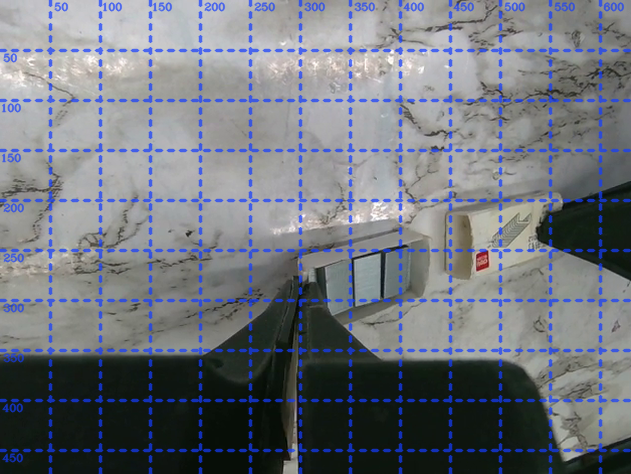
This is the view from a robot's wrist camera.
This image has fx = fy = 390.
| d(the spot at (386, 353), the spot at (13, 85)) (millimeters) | 181 |
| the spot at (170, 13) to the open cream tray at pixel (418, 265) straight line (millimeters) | 131 |
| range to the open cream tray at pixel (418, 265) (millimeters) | 169 |
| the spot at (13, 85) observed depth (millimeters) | 118 |
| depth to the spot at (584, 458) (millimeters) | 288 |
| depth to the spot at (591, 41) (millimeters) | 180 |
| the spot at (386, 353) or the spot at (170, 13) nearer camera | spot at (170, 13) |
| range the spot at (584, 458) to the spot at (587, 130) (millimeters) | 246 |
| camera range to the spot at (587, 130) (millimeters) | 196 |
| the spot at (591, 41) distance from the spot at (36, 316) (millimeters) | 260 |
